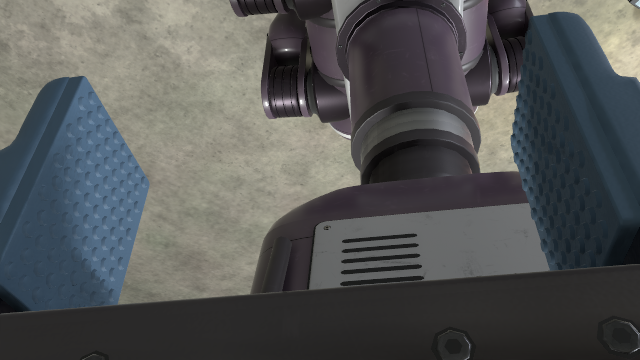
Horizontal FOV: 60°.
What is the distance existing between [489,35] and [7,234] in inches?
38.76

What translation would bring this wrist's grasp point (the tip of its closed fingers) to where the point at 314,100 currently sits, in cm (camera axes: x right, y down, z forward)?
(-0.8, -12.5, 84.9)

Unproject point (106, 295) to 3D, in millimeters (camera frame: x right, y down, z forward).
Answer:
(-47, 26, 121)

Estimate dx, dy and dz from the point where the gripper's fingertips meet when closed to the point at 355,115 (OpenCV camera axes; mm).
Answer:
(47, -66, 571)

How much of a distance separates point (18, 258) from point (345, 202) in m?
0.39

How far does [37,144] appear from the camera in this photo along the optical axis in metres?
0.11

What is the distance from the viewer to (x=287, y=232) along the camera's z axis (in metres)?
0.46

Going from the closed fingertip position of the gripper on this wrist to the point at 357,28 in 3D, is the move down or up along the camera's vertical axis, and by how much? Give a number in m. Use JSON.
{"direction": "up", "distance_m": 0.201}

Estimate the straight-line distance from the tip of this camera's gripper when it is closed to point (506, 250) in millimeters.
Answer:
297

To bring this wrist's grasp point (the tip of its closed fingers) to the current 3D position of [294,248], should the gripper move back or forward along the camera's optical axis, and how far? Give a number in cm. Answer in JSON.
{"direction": "forward", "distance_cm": 30.4}

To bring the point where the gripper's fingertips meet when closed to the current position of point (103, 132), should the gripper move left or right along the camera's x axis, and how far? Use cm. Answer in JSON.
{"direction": "left", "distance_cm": 4.8}

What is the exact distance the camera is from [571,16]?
0.351 ft

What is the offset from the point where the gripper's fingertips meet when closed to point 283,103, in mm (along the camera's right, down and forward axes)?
(-64, -123, 866)

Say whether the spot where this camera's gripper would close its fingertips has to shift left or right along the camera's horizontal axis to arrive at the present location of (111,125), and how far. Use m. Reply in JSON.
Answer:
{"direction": "left", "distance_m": 0.047}

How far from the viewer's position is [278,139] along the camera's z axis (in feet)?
6.02

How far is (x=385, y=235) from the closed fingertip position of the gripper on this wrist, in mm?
304

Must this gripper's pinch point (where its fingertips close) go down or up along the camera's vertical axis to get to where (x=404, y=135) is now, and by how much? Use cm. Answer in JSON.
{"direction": "up", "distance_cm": 3.4}

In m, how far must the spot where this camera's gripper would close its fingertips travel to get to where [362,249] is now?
0.29

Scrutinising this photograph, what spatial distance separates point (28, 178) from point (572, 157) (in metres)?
0.10

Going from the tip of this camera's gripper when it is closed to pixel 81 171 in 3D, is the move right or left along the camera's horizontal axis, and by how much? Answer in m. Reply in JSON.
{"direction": "left", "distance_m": 0.048}
